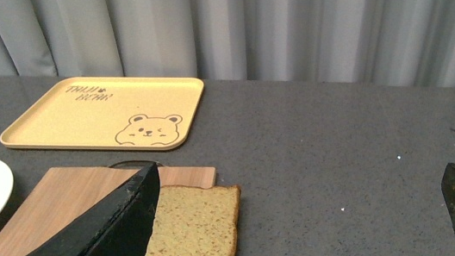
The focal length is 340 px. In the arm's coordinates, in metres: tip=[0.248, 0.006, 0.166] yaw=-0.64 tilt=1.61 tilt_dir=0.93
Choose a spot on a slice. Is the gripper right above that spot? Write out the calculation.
Slice: at (193, 239)
Where the gripper would land: below the picture
Offset right in the picture ≈ -0.096 m
Offset up in the picture ≈ 0.182 m
Picture right, in the arm's axes = (cos(yaw), sin(yaw)) = (cos(-0.64), sin(-0.64)) = (0.802, -0.597)
Picture up, in the arm's axes = (-sin(yaw), cos(yaw)) = (0.597, 0.802)
Move = offset right × picture right + offset up × picture up = -0.096 × (0.802, -0.597) + 0.182 × (0.597, 0.802) = (0.032, 0.203) m
Target = tip + move = (0.248, 0.006) + (0.032, 0.203) = (0.280, 0.209) m
Distance to move = √(0.032² + 0.203²) = 0.206 m
Lined up (within 0.02 m)? 0.206 ≥ 0.02, so no
